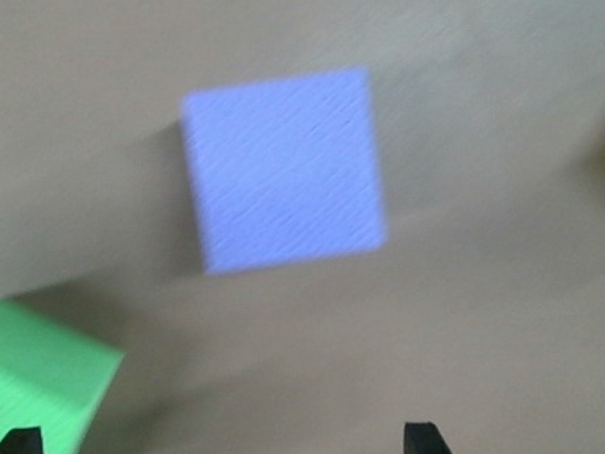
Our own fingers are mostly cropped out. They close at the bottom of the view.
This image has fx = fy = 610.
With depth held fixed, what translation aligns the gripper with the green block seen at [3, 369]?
Left 7.9 centimetres, up 0.1 centimetres
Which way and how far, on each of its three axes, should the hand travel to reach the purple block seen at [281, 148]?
Right 1.7 centimetres, up 7.6 centimetres, forward 4.9 centimetres
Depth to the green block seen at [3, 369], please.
21.0 centimetres
